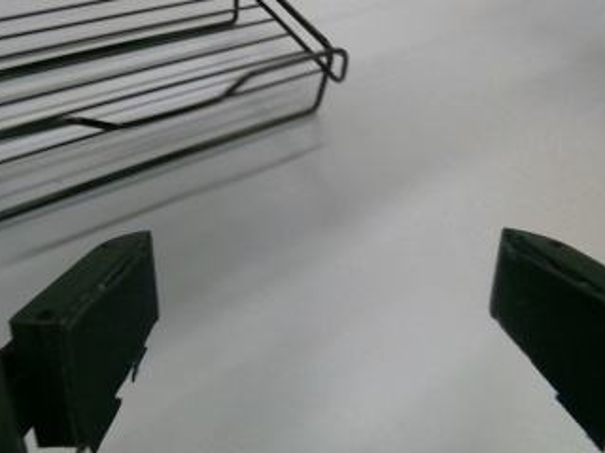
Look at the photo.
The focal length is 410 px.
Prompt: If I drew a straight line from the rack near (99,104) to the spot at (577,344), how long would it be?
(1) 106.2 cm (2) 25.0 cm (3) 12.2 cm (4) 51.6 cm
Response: 2

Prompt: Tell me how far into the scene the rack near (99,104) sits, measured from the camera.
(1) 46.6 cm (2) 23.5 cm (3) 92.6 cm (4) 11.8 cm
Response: 2

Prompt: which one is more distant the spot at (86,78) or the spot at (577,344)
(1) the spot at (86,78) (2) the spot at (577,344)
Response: 1

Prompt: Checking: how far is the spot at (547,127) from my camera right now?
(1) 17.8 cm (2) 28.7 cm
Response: 2

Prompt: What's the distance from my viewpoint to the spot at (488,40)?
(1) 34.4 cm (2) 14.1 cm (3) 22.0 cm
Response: 1

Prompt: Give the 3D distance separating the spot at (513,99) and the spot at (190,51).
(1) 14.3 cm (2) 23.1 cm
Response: 2

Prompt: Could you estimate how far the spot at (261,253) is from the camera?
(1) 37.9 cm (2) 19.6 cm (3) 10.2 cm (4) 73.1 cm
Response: 2

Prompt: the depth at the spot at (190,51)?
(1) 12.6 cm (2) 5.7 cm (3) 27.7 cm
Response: 3

